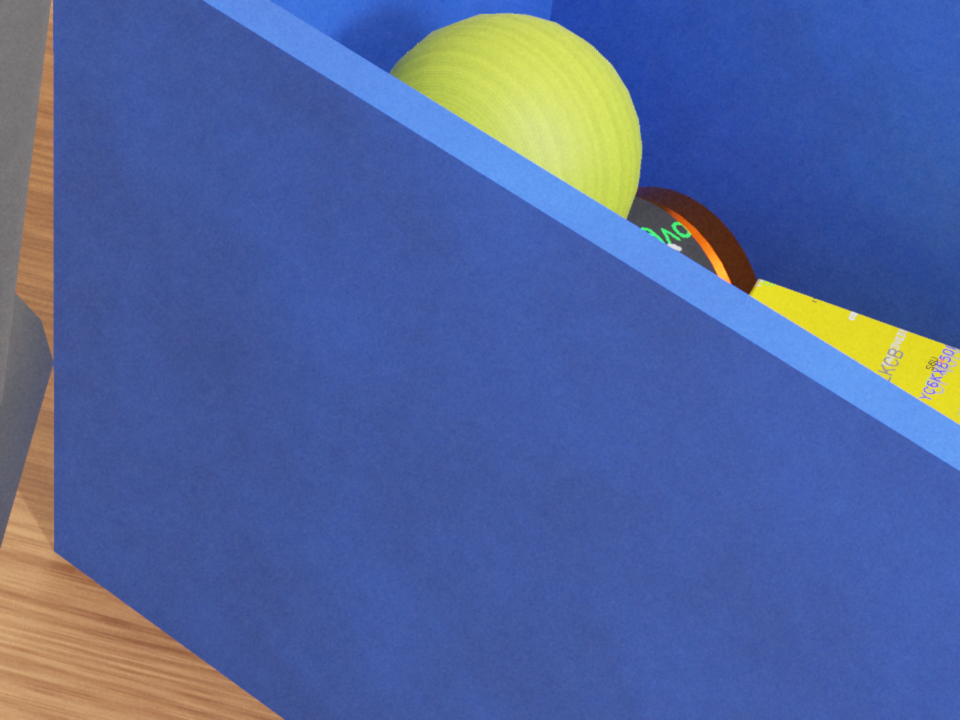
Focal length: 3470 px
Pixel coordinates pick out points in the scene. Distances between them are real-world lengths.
* **est. distance pixel 708,35 to pixel 793,108:** 32 mm
* **pixel 242,112 distance to camera:** 788 mm
* **range pixel 582,700 to pixel 318,614:** 88 mm
* **pixel 582,700 depth estimate:** 819 mm
* **range pixel 190,522 to pixel 242,112:** 146 mm
* **pixel 318,614 distance to camera:** 876 mm
* **pixel 190,522 camera depth:** 894 mm
